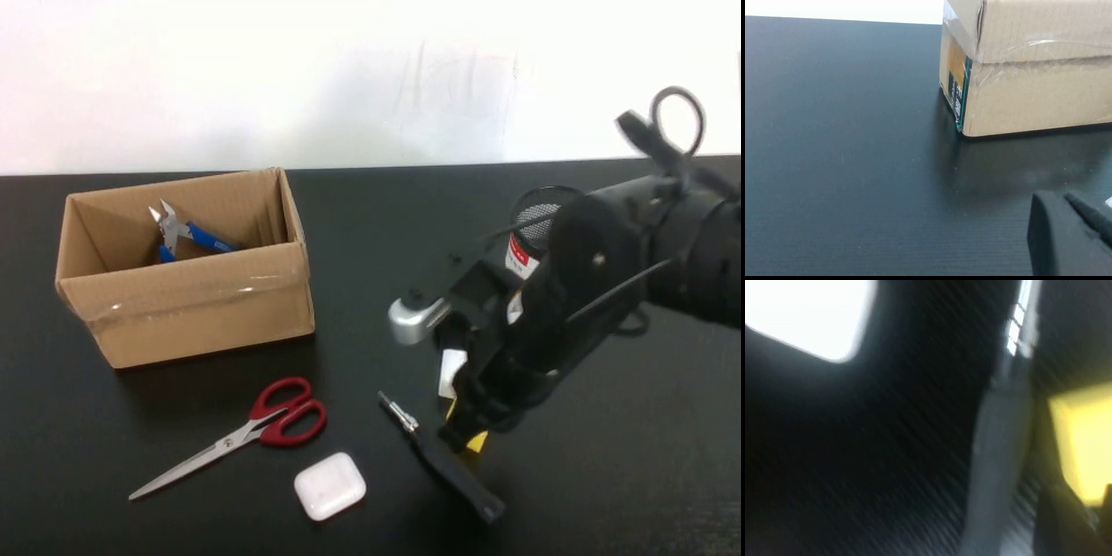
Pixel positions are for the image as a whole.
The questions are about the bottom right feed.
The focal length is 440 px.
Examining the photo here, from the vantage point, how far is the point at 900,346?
19.1cm

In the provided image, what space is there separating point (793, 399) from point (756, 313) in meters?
0.040

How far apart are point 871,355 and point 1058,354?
0.079m

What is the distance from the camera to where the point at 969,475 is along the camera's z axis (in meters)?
0.192

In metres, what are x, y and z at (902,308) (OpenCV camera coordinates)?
(-0.011, -0.046, 0.190)

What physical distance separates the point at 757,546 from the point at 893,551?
6.5 centimetres

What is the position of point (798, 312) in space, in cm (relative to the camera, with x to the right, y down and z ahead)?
(-5.6, -4.5, 19.2)

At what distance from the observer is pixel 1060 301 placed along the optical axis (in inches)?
7.20

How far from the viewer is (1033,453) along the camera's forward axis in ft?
0.621

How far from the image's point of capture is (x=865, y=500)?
0.197 m

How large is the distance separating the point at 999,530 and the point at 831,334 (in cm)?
11.2

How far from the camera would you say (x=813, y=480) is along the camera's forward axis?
0.199 m

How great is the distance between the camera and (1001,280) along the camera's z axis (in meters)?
0.184

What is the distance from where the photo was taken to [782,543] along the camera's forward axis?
20.2 cm
